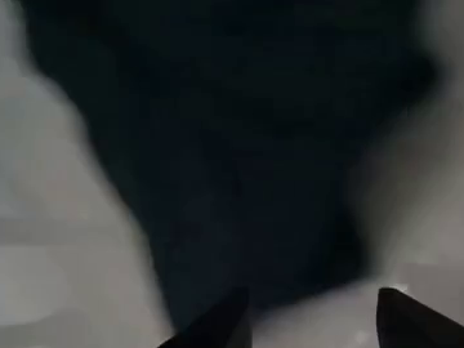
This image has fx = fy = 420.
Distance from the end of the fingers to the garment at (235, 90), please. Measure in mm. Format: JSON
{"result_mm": 141}
